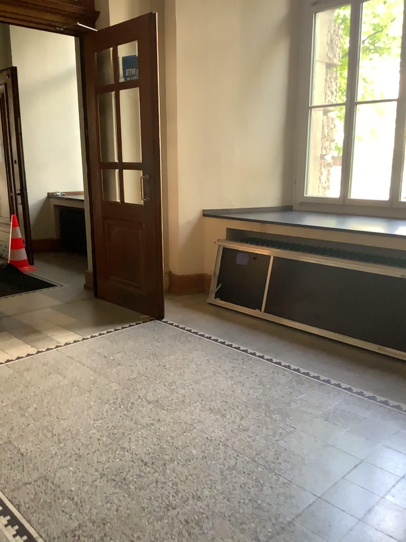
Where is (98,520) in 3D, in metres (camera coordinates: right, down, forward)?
(-0.43, 1.04, 2.02)

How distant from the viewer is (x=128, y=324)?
14.5 ft

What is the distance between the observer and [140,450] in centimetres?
251

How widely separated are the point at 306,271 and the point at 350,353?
0.88 meters

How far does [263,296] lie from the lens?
15.3ft

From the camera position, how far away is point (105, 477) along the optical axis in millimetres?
2285

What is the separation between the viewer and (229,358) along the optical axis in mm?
3702

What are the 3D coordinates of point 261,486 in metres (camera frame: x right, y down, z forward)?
(0.27, 0.99, 2.23)

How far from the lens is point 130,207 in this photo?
4624 mm

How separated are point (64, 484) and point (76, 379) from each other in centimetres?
113

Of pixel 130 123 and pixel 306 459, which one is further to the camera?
pixel 130 123

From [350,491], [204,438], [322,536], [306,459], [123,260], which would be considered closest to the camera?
[322,536]

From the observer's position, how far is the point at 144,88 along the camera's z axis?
4.23m

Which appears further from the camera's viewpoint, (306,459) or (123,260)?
(123,260)

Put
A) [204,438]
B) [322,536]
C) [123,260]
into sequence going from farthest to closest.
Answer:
[123,260], [204,438], [322,536]

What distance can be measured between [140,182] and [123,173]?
0.30 meters

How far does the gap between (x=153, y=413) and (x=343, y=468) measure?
1107mm

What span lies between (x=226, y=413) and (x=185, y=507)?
2.74 ft

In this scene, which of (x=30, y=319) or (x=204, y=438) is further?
(x=30, y=319)

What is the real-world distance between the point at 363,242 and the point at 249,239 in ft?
3.94

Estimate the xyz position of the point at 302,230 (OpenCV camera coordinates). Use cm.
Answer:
(94, -38, 459)

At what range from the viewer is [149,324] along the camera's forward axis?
4433mm

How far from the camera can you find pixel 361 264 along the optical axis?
13.2 ft
